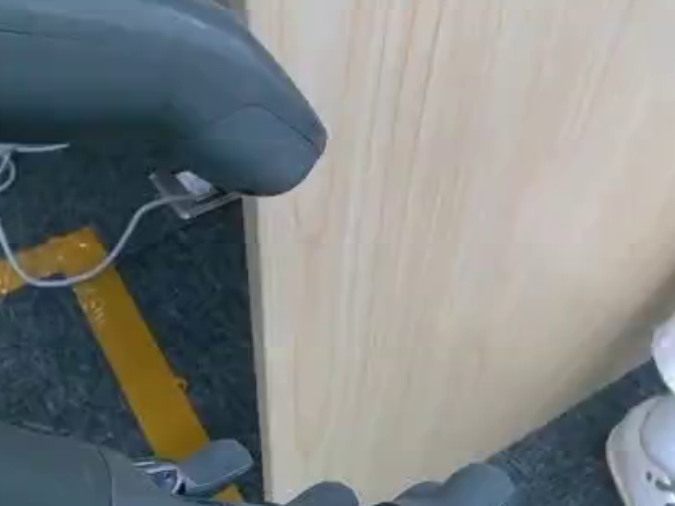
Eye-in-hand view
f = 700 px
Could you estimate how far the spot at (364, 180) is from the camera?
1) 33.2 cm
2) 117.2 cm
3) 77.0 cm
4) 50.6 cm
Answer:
1
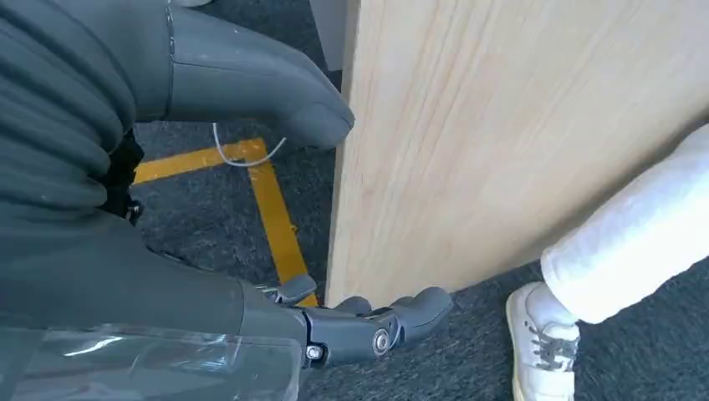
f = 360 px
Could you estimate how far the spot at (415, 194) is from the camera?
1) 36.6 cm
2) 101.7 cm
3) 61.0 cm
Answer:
1
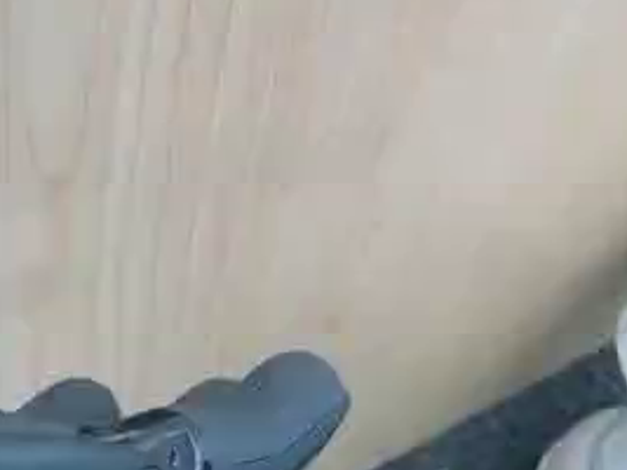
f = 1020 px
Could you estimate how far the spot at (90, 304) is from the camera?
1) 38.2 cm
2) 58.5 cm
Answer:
1
